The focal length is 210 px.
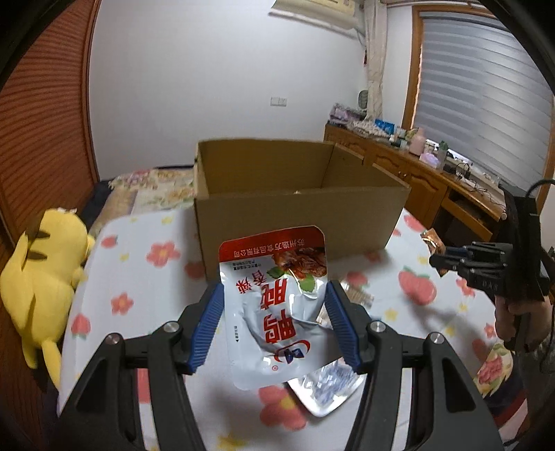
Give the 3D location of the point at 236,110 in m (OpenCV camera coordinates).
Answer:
(-0.374, -1.150, 1.791)

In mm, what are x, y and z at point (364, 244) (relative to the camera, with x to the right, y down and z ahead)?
(142, 23, 320)

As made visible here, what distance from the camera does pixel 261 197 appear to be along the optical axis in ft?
0.657

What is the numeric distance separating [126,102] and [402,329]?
2.275 m

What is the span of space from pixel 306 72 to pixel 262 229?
7.356ft

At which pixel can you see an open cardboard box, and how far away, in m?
(294, 215), 0.229 m

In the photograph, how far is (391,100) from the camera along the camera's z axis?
1.630 metres

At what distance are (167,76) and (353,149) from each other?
1873mm

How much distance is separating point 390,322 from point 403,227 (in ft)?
0.892

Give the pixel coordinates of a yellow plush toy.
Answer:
(41, 277)

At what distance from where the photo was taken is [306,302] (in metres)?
0.109

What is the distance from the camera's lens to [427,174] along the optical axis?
3.772 ft

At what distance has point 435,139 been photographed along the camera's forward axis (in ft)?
4.492

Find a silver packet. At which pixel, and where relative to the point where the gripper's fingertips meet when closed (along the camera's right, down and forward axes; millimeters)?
[323, 388], offset (43, 108, 19)

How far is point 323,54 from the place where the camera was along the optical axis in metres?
1.639

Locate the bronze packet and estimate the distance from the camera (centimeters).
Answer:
(432, 241), 23.6 centimeters

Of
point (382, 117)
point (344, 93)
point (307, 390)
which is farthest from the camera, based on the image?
point (344, 93)

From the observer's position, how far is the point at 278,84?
1747 mm

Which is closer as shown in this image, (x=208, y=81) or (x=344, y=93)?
(x=208, y=81)

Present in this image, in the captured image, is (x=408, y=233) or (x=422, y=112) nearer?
(x=408, y=233)

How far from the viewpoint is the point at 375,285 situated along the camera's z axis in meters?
0.279
